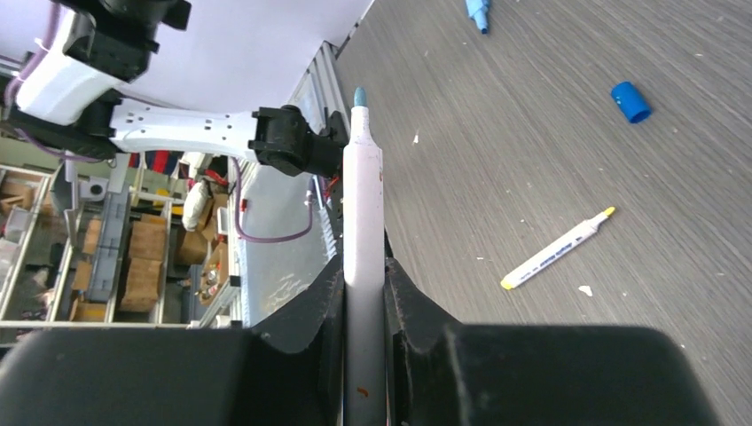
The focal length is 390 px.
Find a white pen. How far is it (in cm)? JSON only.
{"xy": [362, 177], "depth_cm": 11.2}
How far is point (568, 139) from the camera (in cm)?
33.3
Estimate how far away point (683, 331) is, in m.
0.25
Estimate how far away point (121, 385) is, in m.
0.03
